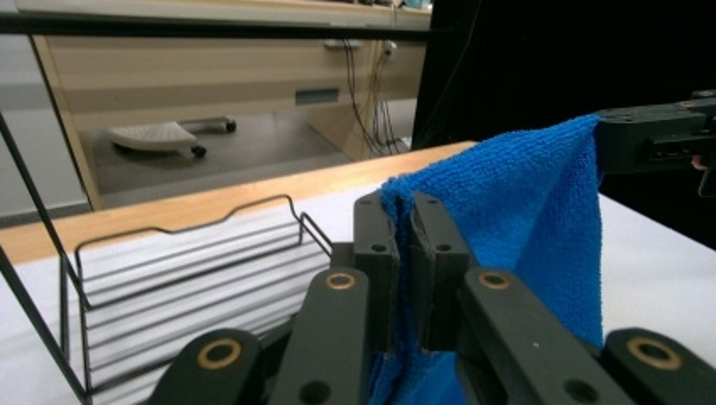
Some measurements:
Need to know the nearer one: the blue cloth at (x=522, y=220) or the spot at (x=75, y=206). That would be the blue cloth at (x=522, y=220).
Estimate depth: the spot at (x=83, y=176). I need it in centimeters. Maybe 121.1 centimeters.
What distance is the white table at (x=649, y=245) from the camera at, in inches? 19.3 inches, roughly.
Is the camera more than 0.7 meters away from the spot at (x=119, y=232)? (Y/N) N
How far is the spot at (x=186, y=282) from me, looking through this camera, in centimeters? Estimated at 34.0 centimeters.
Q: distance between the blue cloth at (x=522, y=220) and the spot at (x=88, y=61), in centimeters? Around 135.0 centimeters.
